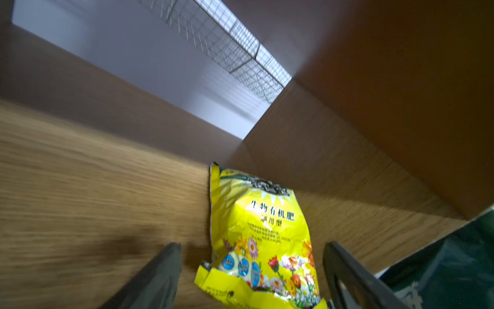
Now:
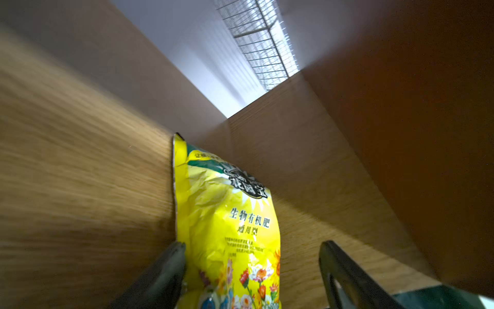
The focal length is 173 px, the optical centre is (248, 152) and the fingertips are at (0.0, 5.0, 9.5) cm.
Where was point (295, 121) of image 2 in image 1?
[299, 123]
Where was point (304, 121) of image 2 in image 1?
[307, 119]
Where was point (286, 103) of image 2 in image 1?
[288, 109]
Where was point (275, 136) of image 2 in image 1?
[285, 141]
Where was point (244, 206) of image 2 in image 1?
[263, 199]
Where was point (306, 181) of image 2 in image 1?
[322, 170]
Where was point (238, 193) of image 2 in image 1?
[257, 191]
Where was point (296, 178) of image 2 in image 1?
[313, 171]
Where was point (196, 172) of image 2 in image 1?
[224, 182]
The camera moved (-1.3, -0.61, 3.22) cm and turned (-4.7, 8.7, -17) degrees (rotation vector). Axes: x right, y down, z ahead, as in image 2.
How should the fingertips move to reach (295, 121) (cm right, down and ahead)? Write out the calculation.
Same point in image 1: (299, 123)
Lens distortion: small, but non-square pixels can throw off triangulation
Depth ≈ 21.0 cm
Right of the camera ≈ 5.7 cm
Down from the camera ≈ -3.4 cm
Offset = (right, down, depth) − fingertips = (5.7, -3.4, 21.0) − (0.0, 5.0, 9.5) = (5.7, -8.4, 11.5) cm
Between the fingers? no
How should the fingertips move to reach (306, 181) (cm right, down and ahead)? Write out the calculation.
Same point in image 1: (322, 170)
Lens distortion: small
With the camera's turn undone = (322, 170) rotated by (4.7, -8.7, 17) degrees = (287, 171)
Shift in x = 287 − 306 = -19 px
Pixels from centre = 287 − 248 = 39 px
Depth = (focal length × move right − pixels from centre × move ahead) / shift = (173 × (-1.3) − 39 × 3.22) / (-19) = (-224.9 − 125.58) / (-19) = -350.48 / (-19) = 18.4 cm
Right of the camera ≈ 6.2 cm
Down from the camera ≈ 2.9 cm
Offset = (right, down, depth) − fingertips = (6.2, 2.9, 18.4) − (0.0, 5.0, 9.5) = (6.2, -2.1, 8.9) cm
Between the fingers? no
